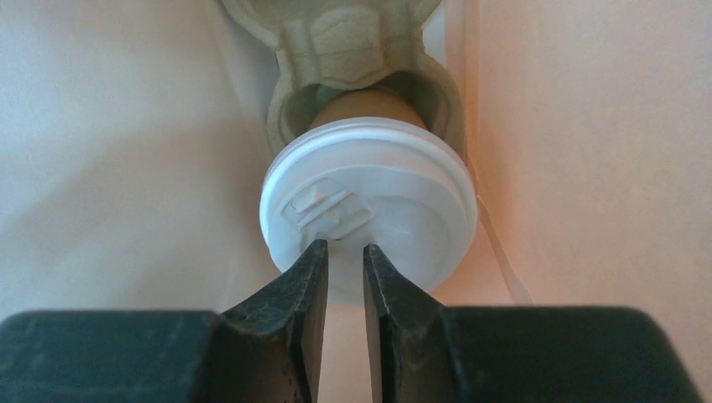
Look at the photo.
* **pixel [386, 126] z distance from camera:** 5 in
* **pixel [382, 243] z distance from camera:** 6 in
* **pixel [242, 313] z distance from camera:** 3 in
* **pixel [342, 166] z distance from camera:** 5 in
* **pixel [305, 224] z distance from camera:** 6 in
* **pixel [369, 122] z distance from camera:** 5 in
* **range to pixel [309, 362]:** 3 in
